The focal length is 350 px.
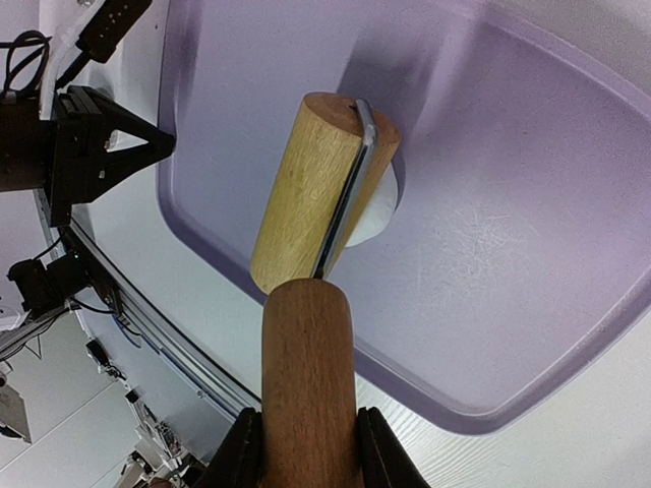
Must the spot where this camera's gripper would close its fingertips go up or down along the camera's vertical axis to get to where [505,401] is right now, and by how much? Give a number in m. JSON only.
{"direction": "down", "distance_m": 0.043}

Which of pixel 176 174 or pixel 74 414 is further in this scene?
pixel 74 414

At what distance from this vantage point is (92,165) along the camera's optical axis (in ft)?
0.582

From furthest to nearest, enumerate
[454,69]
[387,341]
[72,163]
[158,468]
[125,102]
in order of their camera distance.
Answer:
[158,468] → [125,102] → [387,341] → [72,163] → [454,69]

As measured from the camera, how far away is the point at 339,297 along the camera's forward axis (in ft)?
0.337

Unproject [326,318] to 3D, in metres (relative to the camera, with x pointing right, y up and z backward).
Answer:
(0.002, -0.020, -0.095)

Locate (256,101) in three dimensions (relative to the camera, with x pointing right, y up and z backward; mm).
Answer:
(-33, 76, -174)

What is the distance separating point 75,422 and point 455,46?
2057 millimetres

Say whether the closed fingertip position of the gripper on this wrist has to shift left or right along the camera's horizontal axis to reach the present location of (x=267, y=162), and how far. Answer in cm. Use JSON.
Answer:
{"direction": "left", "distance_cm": 3.1}

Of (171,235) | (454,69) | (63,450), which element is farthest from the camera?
(63,450)

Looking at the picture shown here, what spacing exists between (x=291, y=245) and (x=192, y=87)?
12.8 centimetres

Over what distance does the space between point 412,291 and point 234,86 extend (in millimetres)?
147

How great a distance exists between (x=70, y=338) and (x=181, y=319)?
1.483m

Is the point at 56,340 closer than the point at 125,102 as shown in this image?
No

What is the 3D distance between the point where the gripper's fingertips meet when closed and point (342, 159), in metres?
0.085

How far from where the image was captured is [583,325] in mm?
132

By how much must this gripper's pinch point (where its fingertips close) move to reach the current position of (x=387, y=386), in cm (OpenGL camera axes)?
(4.4, -4.4, -12.6)

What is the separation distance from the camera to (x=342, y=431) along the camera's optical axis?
0.248 ft

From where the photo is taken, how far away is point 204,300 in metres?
0.307

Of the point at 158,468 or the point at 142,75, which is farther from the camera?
the point at 158,468

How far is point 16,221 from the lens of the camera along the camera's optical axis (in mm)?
490

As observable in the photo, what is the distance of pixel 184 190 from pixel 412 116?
0.176 meters

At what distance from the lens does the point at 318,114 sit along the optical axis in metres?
0.118

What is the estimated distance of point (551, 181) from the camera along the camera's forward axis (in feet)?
0.382

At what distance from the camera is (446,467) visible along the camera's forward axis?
0.787 ft

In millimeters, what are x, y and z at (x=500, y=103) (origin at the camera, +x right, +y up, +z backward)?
(70, 54, -114)

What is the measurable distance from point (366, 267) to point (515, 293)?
3.11 inches
